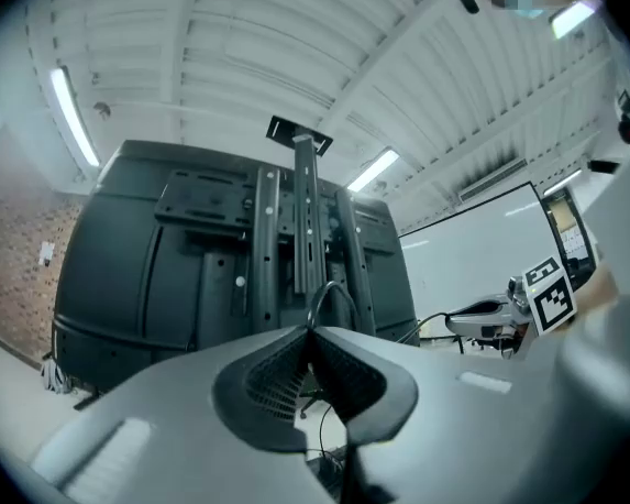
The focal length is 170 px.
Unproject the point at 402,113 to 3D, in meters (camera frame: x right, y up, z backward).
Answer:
(0.955, 1.450, -1.334)

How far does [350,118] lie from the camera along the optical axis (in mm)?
1423

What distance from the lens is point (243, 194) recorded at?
0.339 m

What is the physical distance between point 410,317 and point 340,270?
40.7cm

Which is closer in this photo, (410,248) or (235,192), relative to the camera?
(235,192)

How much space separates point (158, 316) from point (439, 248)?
5.223ft

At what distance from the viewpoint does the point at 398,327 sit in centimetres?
51.7

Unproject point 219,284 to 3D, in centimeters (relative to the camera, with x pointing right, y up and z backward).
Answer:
(-19.3, -6.8, -30.6)

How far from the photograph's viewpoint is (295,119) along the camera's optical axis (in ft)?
4.613

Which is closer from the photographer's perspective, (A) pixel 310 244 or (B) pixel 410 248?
(A) pixel 310 244

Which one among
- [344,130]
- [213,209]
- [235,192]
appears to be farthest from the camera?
[344,130]

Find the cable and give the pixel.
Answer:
(312,308)

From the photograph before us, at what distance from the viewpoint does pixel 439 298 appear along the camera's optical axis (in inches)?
43.07

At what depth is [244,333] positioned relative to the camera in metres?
0.295

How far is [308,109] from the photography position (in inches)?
51.71

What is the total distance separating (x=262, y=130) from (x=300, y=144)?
146.5 cm

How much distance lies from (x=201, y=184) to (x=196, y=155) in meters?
0.236

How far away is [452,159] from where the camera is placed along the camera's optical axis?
1741 mm
